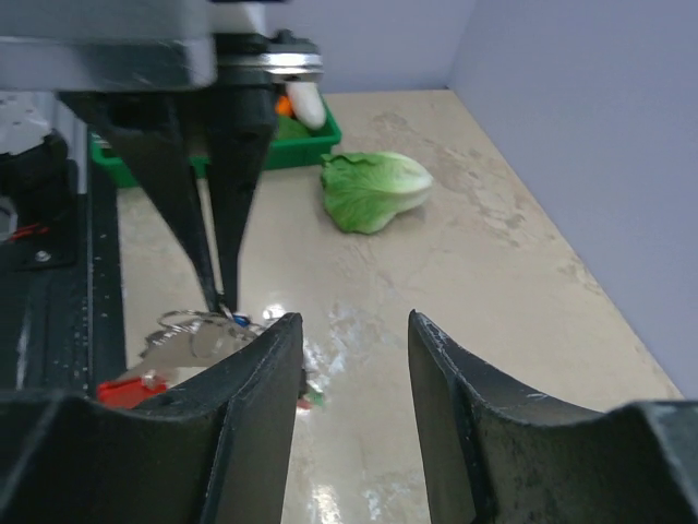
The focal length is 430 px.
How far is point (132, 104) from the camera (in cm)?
12.4
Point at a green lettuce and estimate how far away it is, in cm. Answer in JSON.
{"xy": [369, 188], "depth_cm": 63.3}
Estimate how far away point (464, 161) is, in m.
0.83
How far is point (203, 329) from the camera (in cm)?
20.2
